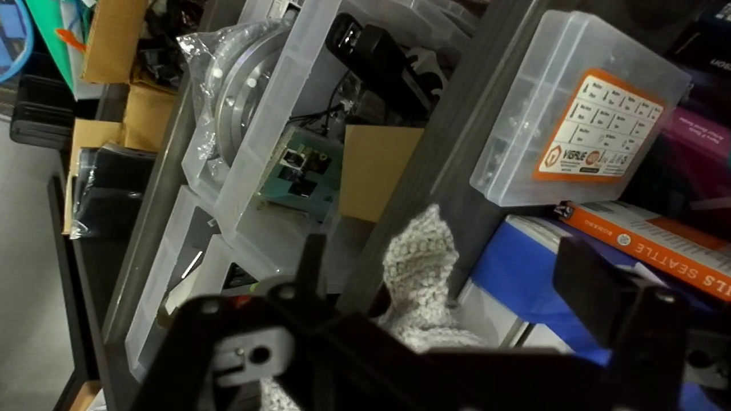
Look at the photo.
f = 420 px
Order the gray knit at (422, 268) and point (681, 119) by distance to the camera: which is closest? gray knit at (422, 268)
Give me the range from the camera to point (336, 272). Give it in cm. 45.5
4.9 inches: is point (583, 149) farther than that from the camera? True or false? True.
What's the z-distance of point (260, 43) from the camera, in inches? 16.7
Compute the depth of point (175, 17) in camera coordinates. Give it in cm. 71.3
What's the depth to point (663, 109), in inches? 11.6
